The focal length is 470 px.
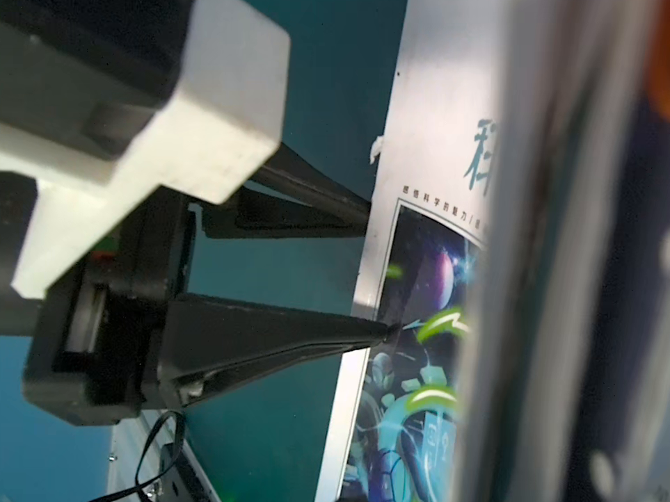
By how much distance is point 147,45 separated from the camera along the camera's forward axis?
0.299 feet

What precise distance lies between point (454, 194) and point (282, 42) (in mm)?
83

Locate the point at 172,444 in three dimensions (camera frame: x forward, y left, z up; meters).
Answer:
(0.423, 0.127, -0.149)

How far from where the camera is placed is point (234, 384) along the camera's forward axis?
0.583 feet

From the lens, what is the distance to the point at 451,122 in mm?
170

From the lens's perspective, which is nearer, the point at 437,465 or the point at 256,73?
the point at 256,73

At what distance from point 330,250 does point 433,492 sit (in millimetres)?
119

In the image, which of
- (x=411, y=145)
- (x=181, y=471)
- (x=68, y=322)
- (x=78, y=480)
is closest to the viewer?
(x=68, y=322)

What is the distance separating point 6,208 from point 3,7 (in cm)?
8.1

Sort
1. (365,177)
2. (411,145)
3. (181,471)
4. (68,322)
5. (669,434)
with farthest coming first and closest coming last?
(181,471) > (365,177) > (411,145) > (68,322) > (669,434)

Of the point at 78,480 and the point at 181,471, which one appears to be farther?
the point at 78,480

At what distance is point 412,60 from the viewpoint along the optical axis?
0.630 ft

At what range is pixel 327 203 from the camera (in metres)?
0.198

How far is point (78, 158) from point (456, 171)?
110mm

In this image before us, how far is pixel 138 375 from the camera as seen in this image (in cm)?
16.4

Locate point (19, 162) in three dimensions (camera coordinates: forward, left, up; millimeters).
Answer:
(105, 57, 15)

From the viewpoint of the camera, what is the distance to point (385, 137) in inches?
8.04

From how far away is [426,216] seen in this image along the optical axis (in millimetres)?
178

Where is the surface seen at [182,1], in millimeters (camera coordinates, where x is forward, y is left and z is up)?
(97, 27, 43)

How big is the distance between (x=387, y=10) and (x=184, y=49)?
0.146 metres

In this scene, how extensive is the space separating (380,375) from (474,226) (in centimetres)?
7.7

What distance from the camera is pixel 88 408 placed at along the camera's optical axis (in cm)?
15.7

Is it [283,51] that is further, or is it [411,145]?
[411,145]
